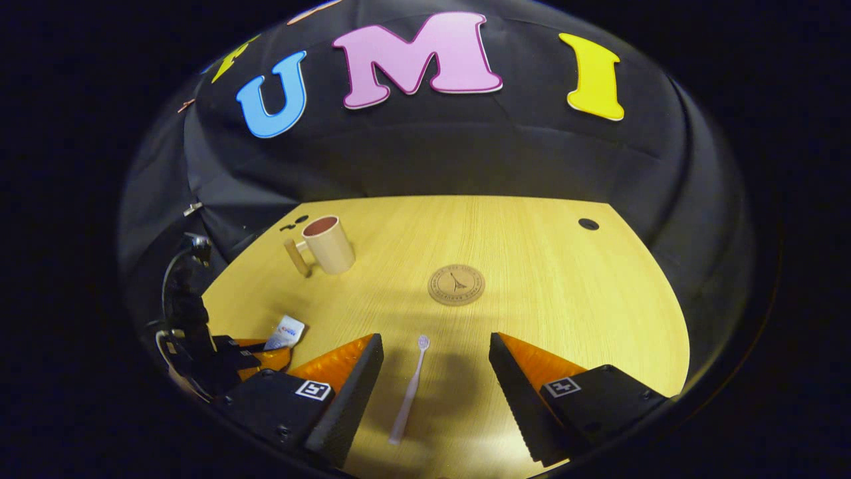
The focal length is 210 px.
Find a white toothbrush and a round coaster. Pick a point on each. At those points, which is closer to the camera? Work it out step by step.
White toothbrush: at (412, 384), depth ≈ 20.1 cm
Round coaster: at (456, 283), depth ≈ 32.6 cm
Comparison: 20.1 < 32.6
Closer to the camera: white toothbrush
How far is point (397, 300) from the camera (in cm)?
31.6
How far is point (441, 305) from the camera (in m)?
0.30
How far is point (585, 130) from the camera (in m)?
0.32
